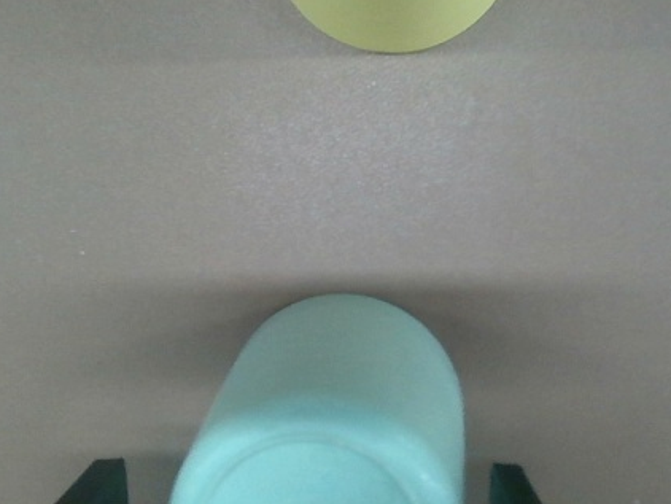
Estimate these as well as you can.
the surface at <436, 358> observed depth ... 17.2 cm.
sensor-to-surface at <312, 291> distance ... 19.4 cm.
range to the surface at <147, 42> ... 19.5 cm.
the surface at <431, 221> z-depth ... 19.0 cm.
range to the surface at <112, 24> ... 19.6 cm.
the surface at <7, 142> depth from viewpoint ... 20.0 cm.
